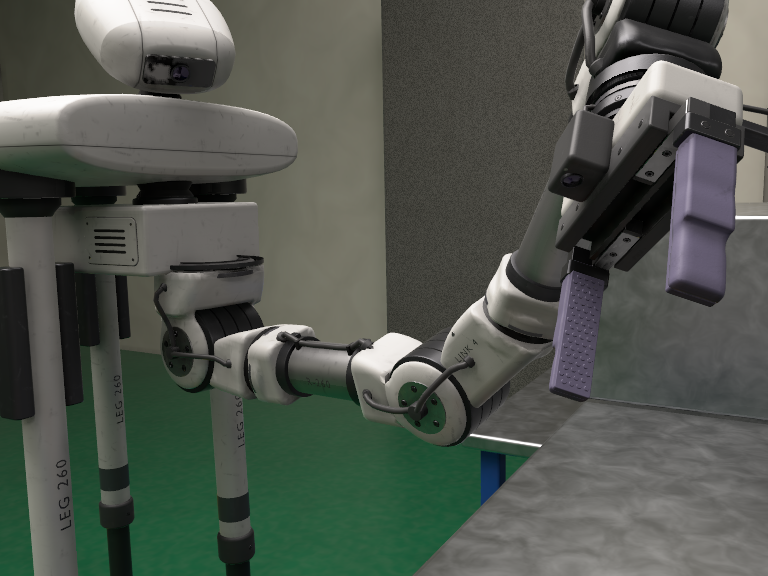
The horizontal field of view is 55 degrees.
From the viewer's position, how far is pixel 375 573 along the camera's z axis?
2.475m

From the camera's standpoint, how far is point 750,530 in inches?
36.57

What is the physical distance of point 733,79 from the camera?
364.1 centimetres

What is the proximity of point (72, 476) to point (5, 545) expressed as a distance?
0.664 m

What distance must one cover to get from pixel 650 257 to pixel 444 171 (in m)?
2.640

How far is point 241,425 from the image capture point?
3.693ft

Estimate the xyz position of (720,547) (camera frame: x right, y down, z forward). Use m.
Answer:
(0.409, 0.315, 0.887)

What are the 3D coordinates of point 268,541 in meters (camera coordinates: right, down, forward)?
(-0.430, 0.943, 2.716)

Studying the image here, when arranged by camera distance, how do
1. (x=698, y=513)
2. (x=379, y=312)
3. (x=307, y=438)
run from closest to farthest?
(x=698, y=513) → (x=307, y=438) → (x=379, y=312)

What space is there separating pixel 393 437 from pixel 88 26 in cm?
321.4

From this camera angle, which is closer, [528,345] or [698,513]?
[528,345]

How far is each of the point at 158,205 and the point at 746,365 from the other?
132.8cm

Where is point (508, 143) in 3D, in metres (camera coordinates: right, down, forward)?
(0.685, -0.795, 4.017)

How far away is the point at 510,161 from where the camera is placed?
402.4cm

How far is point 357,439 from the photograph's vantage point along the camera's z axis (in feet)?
12.497

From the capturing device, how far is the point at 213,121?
897 mm

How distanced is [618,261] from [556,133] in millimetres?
3636

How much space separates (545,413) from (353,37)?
347.1 centimetres

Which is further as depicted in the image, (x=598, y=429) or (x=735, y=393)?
(x=735, y=393)

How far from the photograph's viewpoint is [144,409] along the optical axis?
441.2cm

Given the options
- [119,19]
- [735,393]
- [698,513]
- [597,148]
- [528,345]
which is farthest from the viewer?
[735,393]

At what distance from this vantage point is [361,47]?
465.4 cm

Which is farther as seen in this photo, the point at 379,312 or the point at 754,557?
the point at 379,312
